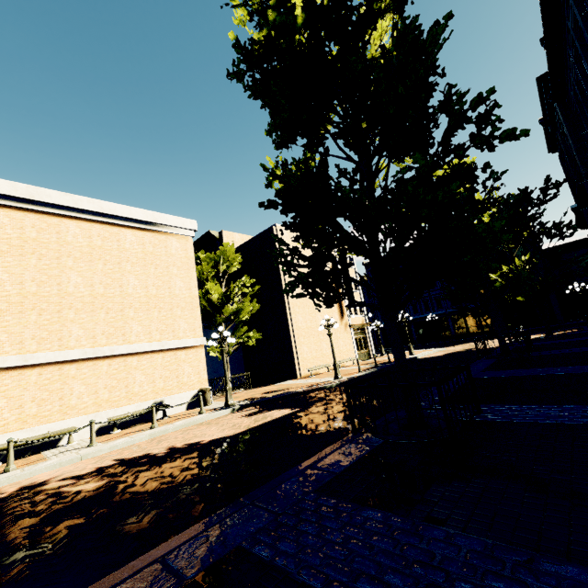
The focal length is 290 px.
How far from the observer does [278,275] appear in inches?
883

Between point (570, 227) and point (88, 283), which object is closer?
point (88, 283)

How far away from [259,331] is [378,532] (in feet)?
69.3

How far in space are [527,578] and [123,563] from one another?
4.19m

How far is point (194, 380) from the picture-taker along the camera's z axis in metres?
15.3

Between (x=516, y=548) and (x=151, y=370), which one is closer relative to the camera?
(x=516, y=548)

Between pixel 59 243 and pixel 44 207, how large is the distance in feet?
5.35

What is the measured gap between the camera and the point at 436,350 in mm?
25062

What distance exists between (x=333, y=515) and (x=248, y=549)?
1.03 meters

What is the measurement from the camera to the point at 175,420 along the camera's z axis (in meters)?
12.3

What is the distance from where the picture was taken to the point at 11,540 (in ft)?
15.0

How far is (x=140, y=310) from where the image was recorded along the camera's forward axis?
1428cm

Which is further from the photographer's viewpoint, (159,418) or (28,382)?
(159,418)

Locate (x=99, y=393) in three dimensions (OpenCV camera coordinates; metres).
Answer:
(-8.15, 4.18, 12.34)

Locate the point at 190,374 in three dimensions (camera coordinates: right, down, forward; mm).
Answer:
(-5364, 4172, 15258)

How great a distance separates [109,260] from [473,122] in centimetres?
1480

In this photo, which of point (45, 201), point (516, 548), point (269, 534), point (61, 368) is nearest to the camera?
point (516, 548)

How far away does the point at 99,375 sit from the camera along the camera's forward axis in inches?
492

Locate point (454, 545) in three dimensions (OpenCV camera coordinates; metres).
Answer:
(1.49, 2.34, 2.73)

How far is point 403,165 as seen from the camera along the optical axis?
31.5 ft

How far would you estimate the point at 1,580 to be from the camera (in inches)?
143

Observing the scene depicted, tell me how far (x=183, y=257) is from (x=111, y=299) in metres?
4.41

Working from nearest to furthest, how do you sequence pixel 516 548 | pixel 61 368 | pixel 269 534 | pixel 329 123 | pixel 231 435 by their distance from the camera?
pixel 516 548, pixel 269 534, pixel 329 123, pixel 231 435, pixel 61 368
